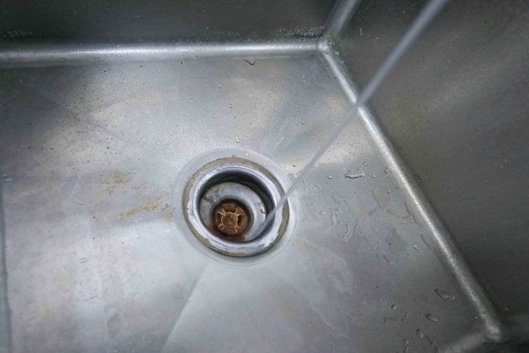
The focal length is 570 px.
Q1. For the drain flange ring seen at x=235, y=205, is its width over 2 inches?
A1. yes

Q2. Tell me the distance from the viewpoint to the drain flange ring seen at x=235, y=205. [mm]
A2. approx. 615 millimetres

